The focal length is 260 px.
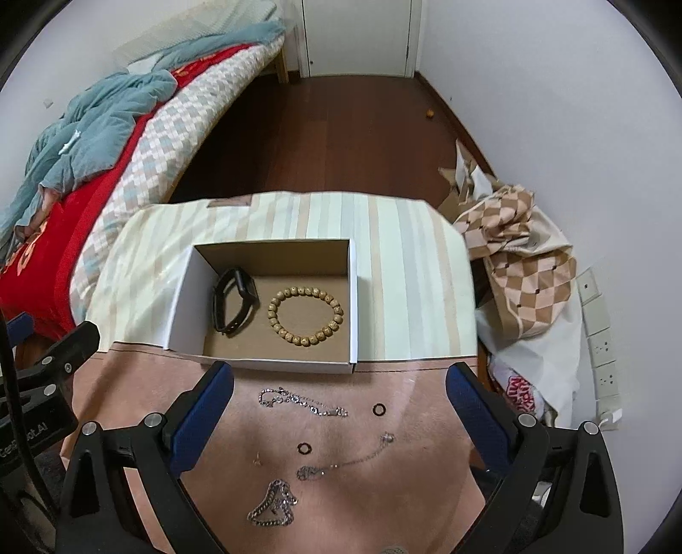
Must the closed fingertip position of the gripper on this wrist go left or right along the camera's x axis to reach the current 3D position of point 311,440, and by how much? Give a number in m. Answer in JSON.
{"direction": "left", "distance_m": 0.029}

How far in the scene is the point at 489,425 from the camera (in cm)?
6.7

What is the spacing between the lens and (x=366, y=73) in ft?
5.284

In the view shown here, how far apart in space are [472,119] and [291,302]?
135.5 cm

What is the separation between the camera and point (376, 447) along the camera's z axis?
22.9 centimetres

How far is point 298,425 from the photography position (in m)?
0.242

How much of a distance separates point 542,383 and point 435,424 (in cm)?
44.6

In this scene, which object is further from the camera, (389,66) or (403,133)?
(389,66)

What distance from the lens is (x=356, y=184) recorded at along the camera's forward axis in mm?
1012

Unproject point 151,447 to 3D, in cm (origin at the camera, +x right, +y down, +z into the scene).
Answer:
(-5.1, 4.3, 4.9)

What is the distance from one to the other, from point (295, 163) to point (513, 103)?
0.981m

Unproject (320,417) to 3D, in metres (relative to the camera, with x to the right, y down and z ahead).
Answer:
(-0.019, 0.130, 0.245)

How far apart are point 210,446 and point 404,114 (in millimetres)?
1699

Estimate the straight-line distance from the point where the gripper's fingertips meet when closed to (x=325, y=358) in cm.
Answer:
14.7

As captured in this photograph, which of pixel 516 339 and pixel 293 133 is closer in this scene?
pixel 516 339

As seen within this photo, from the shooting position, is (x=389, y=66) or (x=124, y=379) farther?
(x=389, y=66)

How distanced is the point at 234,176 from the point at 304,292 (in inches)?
40.36

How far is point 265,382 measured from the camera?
261mm

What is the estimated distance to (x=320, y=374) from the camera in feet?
0.870

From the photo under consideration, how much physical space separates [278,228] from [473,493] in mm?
437

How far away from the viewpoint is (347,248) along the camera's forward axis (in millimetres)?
265

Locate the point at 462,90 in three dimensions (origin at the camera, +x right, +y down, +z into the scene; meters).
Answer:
(0.674, -1.088, 1.010)

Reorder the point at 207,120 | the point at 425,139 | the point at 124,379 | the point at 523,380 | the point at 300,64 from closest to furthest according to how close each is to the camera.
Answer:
the point at 124,379 → the point at 523,380 → the point at 207,120 → the point at 425,139 → the point at 300,64

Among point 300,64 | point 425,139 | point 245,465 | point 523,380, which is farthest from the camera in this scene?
point 300,64

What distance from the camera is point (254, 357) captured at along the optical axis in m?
0.272

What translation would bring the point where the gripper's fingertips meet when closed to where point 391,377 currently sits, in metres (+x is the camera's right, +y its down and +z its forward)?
(0.054, 0.056, 0.132)

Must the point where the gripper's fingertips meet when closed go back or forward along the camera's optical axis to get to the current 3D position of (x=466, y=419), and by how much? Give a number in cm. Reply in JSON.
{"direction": "back", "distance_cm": 4.6}
